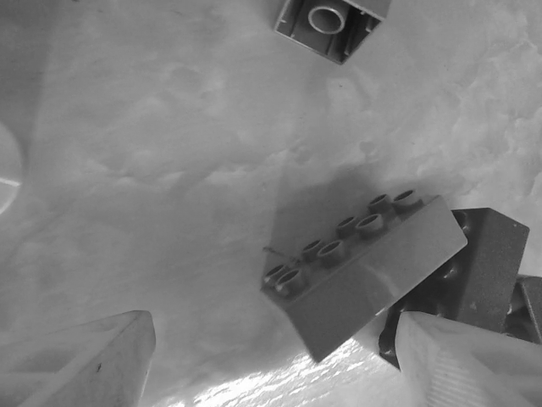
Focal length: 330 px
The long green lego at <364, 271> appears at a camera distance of 0.099 meters.
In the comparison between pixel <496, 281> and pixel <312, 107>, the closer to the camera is pixel <496, 281>.
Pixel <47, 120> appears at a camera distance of 0.108 meters.
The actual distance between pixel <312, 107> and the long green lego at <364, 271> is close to 0.068 meters.
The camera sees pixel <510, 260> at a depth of 0.112 meters.
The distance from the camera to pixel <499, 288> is 0.110 meters.
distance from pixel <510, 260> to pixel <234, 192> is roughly 0.098 meters
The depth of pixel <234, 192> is 0.122 meters.
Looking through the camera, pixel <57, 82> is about 0.110 meters away.
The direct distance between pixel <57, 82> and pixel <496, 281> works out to 0.161 meters.
